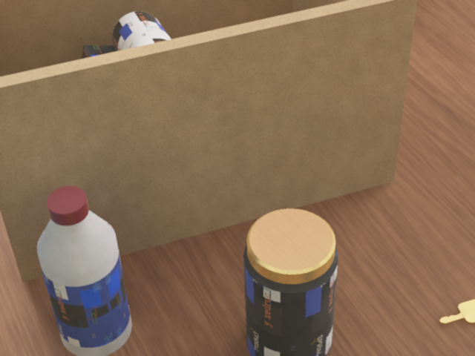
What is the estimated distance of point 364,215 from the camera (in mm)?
866

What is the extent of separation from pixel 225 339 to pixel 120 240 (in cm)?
14.2

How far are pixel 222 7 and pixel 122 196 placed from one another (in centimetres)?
30.3

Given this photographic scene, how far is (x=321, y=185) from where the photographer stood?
34.12 inches

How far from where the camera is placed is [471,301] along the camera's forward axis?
78.1 centimetres

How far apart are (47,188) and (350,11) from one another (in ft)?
0.97

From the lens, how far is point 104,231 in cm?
69.0

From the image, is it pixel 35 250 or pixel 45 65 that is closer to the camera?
pixel 35 250

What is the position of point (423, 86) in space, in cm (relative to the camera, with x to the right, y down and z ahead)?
(21.3, -10.5, 101.2)

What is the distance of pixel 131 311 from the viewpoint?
31.06 inches

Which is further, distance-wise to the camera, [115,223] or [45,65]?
[45,65]

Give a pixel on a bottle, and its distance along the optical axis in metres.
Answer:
(84, 276), 0.681 metres

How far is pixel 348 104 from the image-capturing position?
2.644 ft

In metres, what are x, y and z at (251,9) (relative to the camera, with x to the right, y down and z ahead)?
(0.016, -0.193, 1.005)

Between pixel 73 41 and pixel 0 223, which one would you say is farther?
pixel 73 41

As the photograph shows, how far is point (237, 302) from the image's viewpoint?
0.79 m

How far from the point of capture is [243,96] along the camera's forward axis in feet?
2.49

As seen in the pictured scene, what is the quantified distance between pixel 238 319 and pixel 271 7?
0.40m
